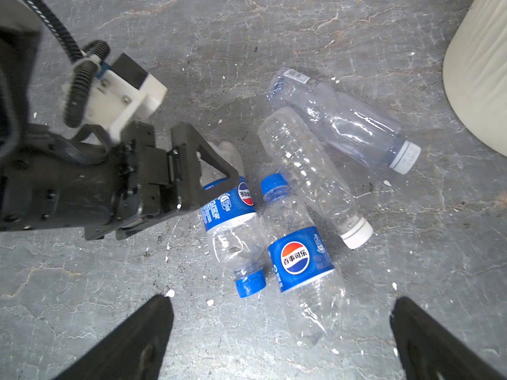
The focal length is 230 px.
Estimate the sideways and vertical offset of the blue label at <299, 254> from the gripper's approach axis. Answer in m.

The in-plane displacement from the gripper axis to the blue label at <299, 254> amounts to 0.018 m right and 0.068 m down.

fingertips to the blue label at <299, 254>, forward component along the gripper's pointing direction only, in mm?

Along where the gripper points, the separation between its tips and the blue label at <299, 254> is 96 mm.

